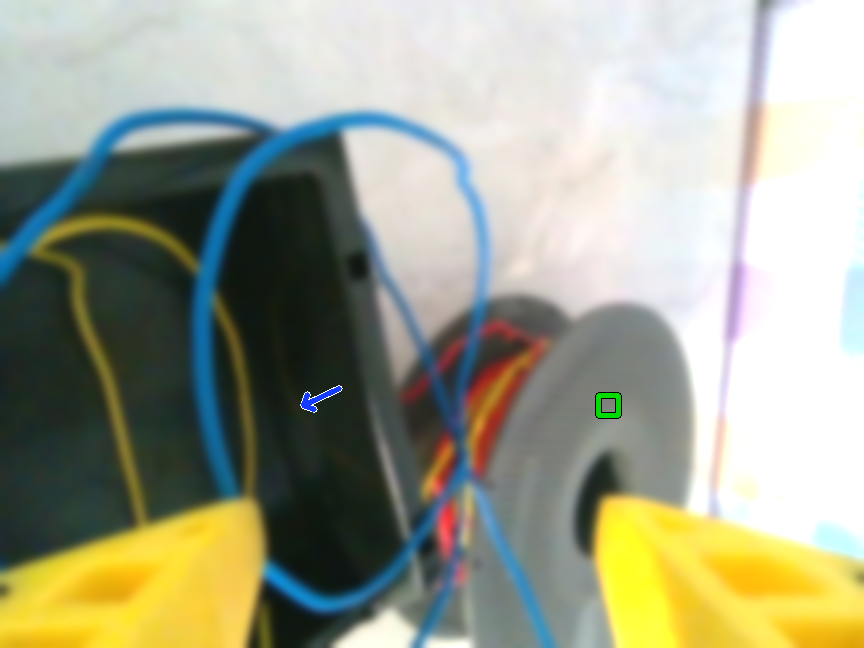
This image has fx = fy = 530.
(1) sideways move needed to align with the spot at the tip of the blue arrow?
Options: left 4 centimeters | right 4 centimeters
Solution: left 4 centimeters
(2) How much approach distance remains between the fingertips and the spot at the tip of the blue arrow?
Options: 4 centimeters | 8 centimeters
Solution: 8 centimeters
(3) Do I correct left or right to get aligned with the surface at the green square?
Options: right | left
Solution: right
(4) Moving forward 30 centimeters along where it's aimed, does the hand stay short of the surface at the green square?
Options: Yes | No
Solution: No
